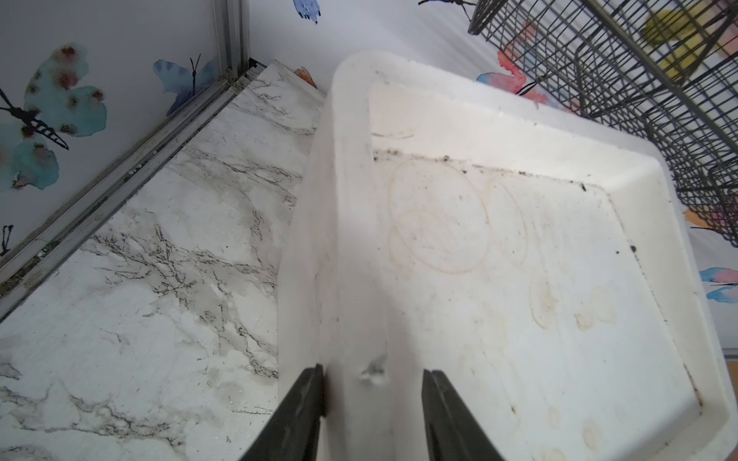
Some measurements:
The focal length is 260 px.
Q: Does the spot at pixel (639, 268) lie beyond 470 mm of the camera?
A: No
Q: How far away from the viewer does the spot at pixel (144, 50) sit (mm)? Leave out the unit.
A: 298
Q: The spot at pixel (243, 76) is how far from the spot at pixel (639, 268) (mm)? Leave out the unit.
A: 553
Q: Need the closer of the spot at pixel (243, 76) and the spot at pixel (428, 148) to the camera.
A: spot at pixel (428, 148)
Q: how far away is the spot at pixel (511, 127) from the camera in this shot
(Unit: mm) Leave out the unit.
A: 139
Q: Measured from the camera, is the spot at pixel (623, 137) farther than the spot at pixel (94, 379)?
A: No
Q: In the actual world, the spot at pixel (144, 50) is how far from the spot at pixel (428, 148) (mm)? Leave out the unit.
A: 368
